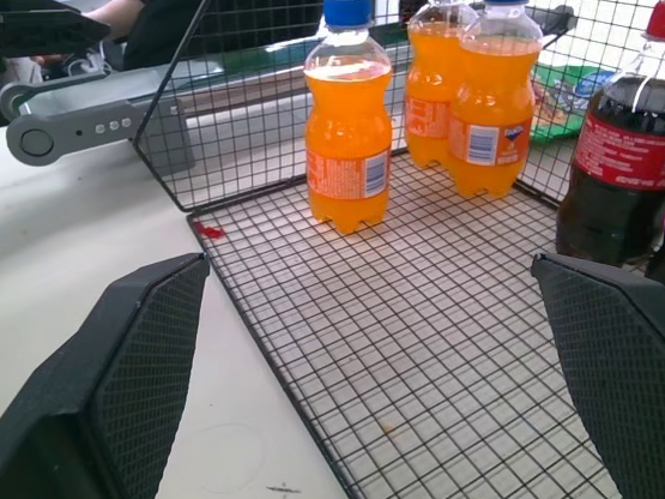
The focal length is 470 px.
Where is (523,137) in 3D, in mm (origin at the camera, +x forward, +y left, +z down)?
(360, -145, -85)

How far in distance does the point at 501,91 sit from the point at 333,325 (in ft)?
0.676

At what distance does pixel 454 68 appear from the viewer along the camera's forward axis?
0.378m

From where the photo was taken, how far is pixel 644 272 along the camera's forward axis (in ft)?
0.986

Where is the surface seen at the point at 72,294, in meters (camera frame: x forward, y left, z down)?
(0.319, 0.176, 0.031)

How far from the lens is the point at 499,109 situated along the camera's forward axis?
1.128 ft

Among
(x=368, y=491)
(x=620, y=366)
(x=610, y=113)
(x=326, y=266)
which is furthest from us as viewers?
(x=326, y=266)

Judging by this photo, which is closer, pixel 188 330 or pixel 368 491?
pixel 188 330

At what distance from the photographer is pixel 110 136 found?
1.320 feet

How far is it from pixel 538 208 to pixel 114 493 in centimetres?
38.0

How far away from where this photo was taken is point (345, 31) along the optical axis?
0.944 feet

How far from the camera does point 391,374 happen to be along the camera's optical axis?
0.855ft

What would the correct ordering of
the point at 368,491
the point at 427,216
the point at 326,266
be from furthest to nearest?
the point at 427,216 → the point at 326,266 → the point at 368,491

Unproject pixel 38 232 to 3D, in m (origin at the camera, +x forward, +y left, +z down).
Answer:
(0.382, 0.239, -0.014)

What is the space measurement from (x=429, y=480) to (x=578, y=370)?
0.503 ft

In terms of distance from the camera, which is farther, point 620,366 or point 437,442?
point 437,442

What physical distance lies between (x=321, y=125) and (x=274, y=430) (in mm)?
191

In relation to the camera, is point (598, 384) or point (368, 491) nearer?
point (598, 384)

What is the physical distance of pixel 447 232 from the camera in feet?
1.188

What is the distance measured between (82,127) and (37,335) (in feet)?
0.600

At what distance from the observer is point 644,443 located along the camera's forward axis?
0.068m

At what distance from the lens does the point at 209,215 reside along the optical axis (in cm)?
39.4

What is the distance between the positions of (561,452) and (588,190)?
0.496 ft
